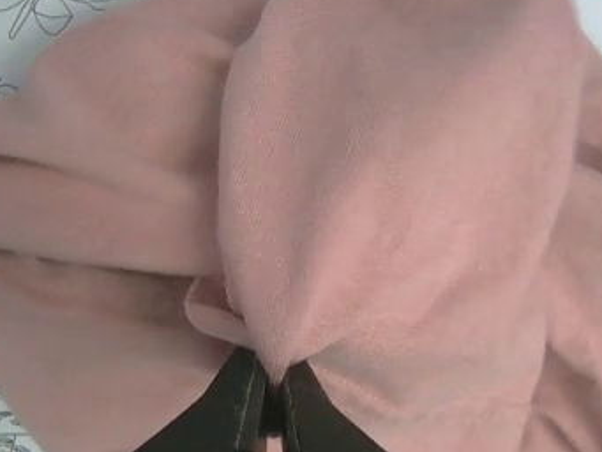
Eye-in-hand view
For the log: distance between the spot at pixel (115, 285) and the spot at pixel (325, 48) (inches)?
~2.9 inches
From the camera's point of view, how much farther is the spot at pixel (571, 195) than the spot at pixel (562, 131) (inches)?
~1.9 inches
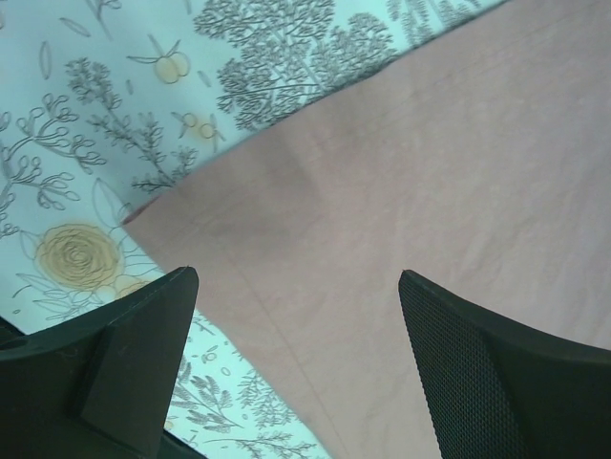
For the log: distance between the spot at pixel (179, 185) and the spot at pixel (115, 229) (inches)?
~1.6 inches
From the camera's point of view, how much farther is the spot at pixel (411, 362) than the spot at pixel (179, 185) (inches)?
~3.6 inches
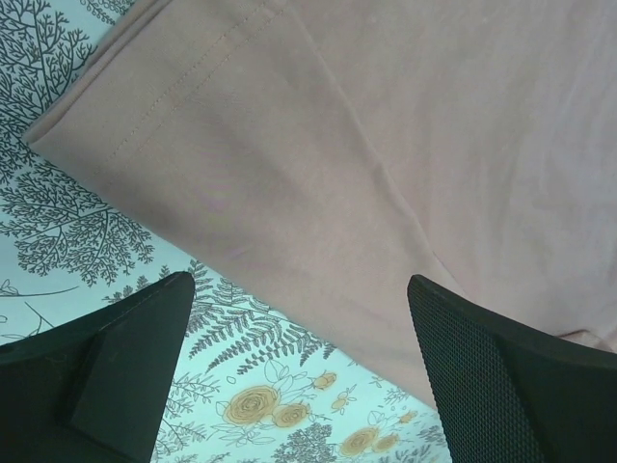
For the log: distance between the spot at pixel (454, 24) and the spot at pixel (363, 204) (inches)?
~3.9 inches
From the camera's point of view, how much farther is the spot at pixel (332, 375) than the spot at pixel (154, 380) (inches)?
~6.8 inches
